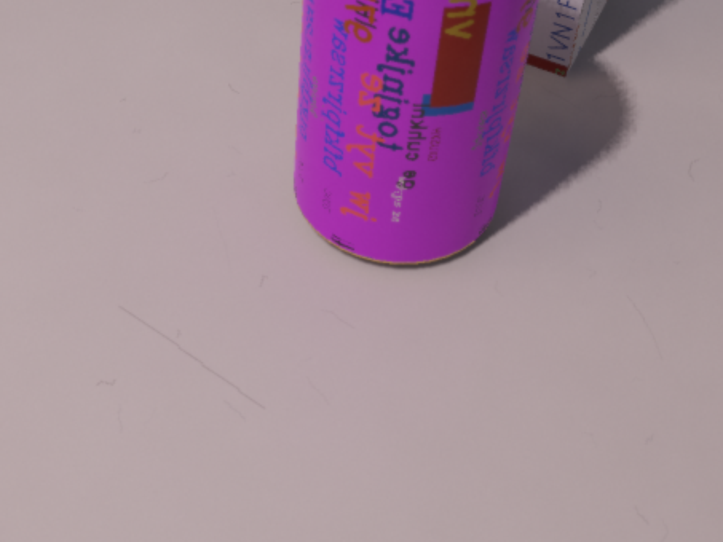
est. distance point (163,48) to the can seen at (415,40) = 15.7 centimeters
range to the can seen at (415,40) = 36.6 centimeters
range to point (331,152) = 40.9 centimeters
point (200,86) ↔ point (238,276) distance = 8.7 centimeters
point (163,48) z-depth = 49.7 centimeters
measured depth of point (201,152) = 46.5 centimeters
